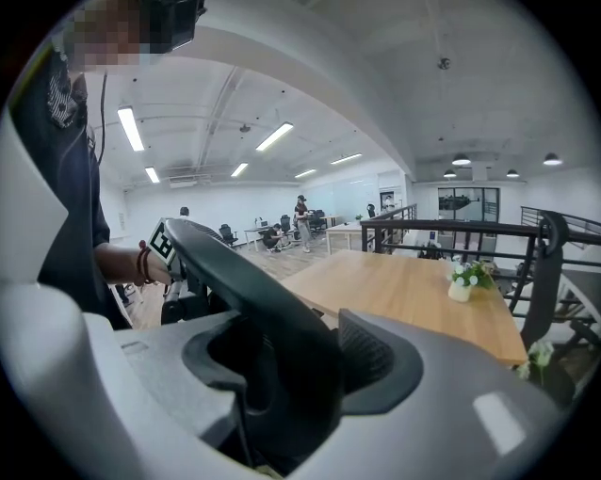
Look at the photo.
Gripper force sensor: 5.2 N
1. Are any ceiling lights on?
Yes, several ceiling lights are on.
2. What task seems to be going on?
Setting up or testing equipment
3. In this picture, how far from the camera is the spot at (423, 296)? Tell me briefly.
I'd estimate 0.51 metres.
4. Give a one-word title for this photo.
Office
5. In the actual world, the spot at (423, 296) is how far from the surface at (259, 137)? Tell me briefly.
Estimated: 4.90 metres.
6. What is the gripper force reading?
The gripper force reading is 5.2 N.
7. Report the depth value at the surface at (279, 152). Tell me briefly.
The surface at (279, 152) sits about 4.77 metres away.
